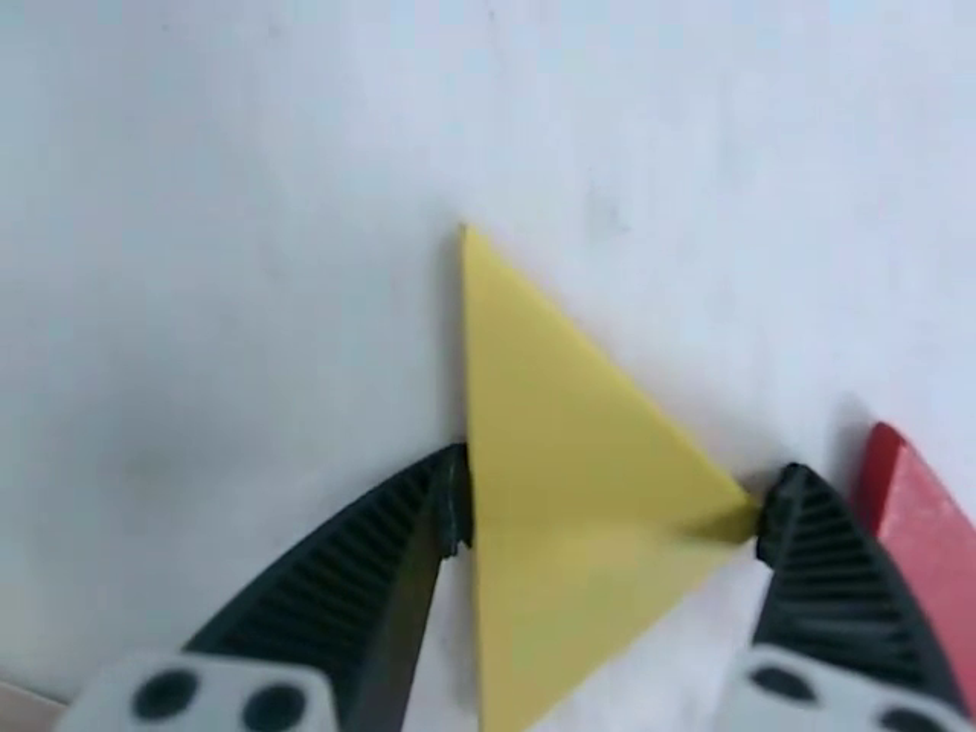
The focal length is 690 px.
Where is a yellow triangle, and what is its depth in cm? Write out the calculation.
Position in the image: (549, 412)
Edge pixels: (472, 479), (721, 468)
Size in pixels = sqrt((721 - 472)**2 + (479 - 468)**2) = 249 px
True size ~ 4.1 cm
Depth = focal length * true size / size in pixels = 690 * 4.1 / 249 = 11.4 cm
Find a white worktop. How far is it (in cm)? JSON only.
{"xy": [229, 229], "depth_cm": 11.3}
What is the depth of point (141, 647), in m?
0.140
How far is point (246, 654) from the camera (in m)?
0.082
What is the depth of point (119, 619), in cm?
13.8
